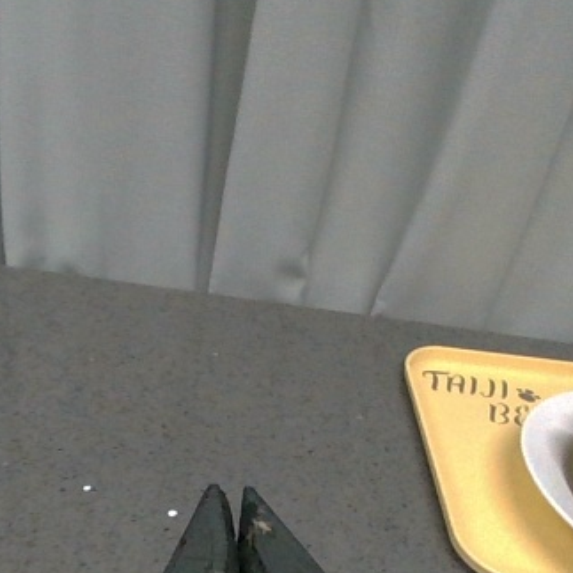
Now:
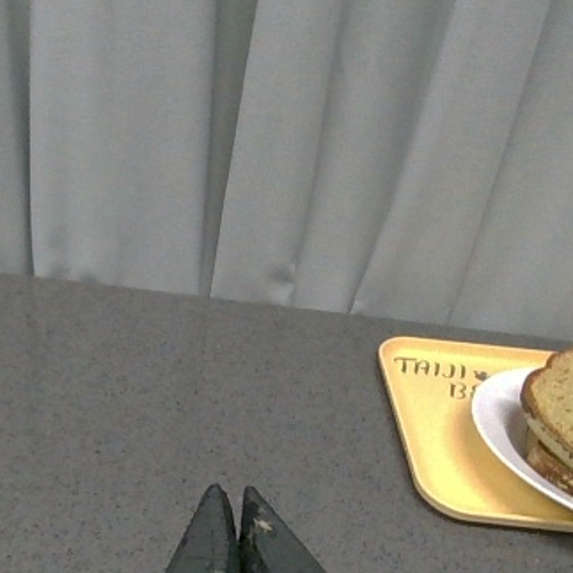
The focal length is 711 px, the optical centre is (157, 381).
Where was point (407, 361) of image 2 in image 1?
[438, 375]
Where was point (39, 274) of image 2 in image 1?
[12, 263]
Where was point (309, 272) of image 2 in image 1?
[324, 267]
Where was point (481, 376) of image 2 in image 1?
[527, 396]
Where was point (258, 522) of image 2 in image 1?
on the gripper
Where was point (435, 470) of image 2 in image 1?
[475, 521]
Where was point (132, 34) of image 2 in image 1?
out of view
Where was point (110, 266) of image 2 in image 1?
[93, 257]
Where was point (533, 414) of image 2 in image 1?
out of view
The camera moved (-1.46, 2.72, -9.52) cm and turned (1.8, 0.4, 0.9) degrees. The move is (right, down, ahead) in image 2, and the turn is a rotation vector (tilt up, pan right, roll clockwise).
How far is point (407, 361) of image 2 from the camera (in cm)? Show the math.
In image 1: (438, 375)
Lens distortion: small
Corrected for the turn = (438, 375) rotated by (-1.8, -0.4, -0.9) degrees = (432, 393)
Shift in y = 393 - 361 = 32 px
Pixels from centre = 393 - 381 = 12 px
Depth = (focal length · move down - pixels from centre · move ahead) / shift = (711 · 2.72 - 12 · (-9.52)) / 32 = (1933.92 - (-114.24)) / 32 = 2048.16 / 32 = 64.0 cm
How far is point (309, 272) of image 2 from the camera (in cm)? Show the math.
In image 1: (324, 267)
Lens distortion: small
Corrected for the turn = (324, 267) rotated by (-1.8, -0.4, -0.9) degrees = (316, 287)
Shift in y = 287 - 272 = 15 px
Pixels from centre = 287 - 381 = -94 px
Depth = (focal length · move down - pixels from centre · move ahead) / shift = (711 · 2.72 - (-94) · (-9.52)) / 15 = (1933.92 - 894.88) / 15 = 1039.04 / 15 = 69.3 cm
